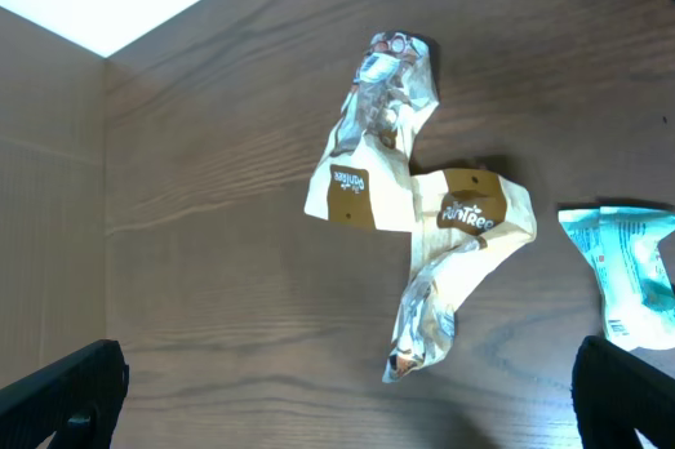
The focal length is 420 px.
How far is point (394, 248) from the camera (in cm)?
45.7
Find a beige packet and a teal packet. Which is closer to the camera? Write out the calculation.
Beige packet: pixel (359, 196), depth ≈ 44.1 cm
Teal packet: pixel (617, 234), depth ≈ 32.4 cm
Compare the depths: 32.4 < 44.1
Closer: teal packet
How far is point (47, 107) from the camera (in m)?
0.680
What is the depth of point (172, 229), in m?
0.635
